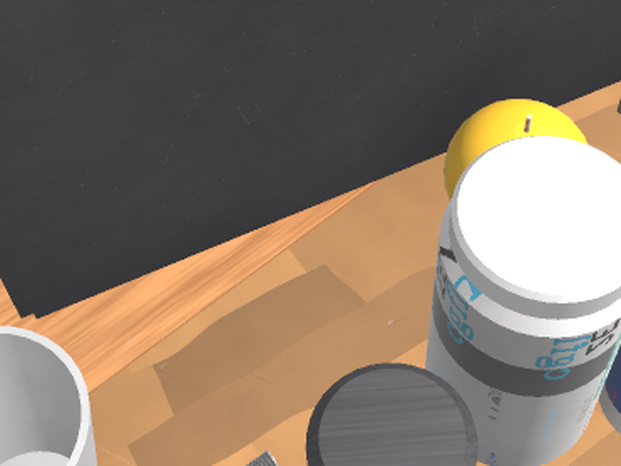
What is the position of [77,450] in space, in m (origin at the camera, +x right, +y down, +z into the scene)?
(-0.080, 0.074, 0.392)

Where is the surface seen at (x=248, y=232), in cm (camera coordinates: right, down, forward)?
(-3.0, -0.1, 54.0)

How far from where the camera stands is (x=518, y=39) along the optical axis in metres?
0.512

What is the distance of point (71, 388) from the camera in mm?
420

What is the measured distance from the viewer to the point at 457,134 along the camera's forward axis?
510mm

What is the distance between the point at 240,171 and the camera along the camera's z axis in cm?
49.8

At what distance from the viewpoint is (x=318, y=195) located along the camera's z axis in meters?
0.541

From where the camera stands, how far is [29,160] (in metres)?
0.432

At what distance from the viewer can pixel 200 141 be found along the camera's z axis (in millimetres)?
469

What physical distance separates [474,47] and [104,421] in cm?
23.5

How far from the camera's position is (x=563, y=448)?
46.1 cm

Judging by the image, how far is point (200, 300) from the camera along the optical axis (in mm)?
521

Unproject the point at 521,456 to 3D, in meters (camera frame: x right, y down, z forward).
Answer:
(0.087, 0.091, 0.455)
